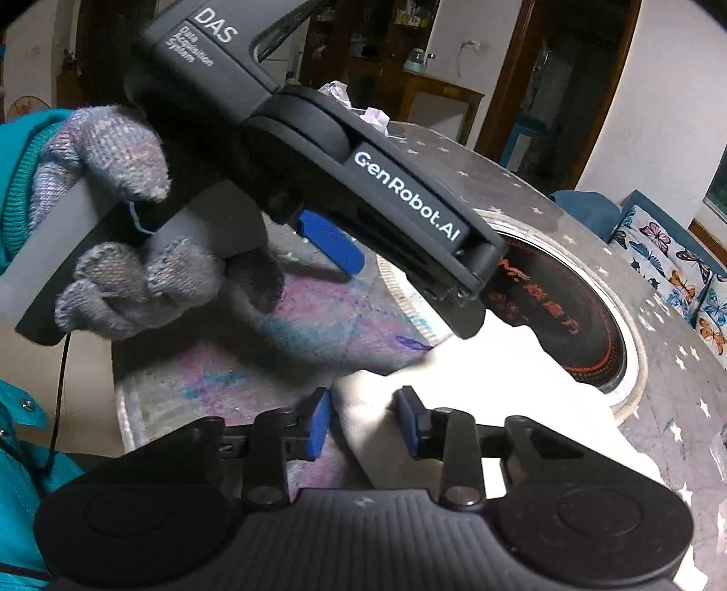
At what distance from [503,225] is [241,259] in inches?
14.85

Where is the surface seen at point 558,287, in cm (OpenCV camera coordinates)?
(21.9, -3.1, 33.3)

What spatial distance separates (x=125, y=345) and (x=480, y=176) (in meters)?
0.592

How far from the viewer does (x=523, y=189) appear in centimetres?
56.6

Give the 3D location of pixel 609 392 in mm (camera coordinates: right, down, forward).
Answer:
(216, 68, 231)

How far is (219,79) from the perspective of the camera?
7.4cm

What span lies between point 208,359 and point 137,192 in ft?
0.404

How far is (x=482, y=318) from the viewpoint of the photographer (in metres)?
0.147

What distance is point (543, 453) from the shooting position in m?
0.070

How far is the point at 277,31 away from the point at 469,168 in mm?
567

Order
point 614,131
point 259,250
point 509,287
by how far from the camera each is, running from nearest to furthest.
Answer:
point 259,250
point 509,287
point 614,131

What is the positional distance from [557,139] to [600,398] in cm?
398.5

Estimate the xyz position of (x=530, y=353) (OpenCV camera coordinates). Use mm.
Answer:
(115, 26, 210)

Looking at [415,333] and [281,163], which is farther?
[415,333]

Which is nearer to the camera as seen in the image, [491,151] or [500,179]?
[500,179]

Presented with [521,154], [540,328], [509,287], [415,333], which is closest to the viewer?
[415,333]

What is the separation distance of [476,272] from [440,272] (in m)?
0.010

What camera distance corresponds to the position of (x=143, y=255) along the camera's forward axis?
97 mm

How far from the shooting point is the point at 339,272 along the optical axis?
25.9cm

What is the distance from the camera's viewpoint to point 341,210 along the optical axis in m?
0.100

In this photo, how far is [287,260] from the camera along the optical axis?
257 millimetres

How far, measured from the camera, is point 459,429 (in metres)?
0.084

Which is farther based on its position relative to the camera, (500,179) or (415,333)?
(500,179)
